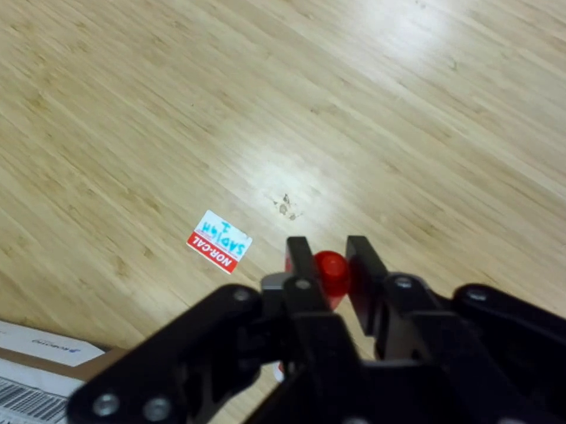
(1) i need the depth for the red-and-white label at <220, 241>
Answer in a sentence.
Solution: The red-and-white label at <220, 241> appears at a camera distance of 38.4 centimetres.
(2) If I drew a straight line from the point at <531, 40> to the red-and-white label at <220, 241>, how long would it be? Answer in a sentence.
Solution: Between the point at <531, 40> and the red-and-white label at <220, 241>, the distance is 31.1 centimetres.
(3) Can you tell how far the point at <121, 139> is from the camera? Answer in a sentence.
Solution: From the viewpoint of this photo, the point at <121, 139> is 40.7 centimetres away.
(4) i need the depth for the point at <392, 66>
Answer in a sentence.
Solution: The distance between the camera and the point at <392, 66> comes out to 38.6 centimetres.
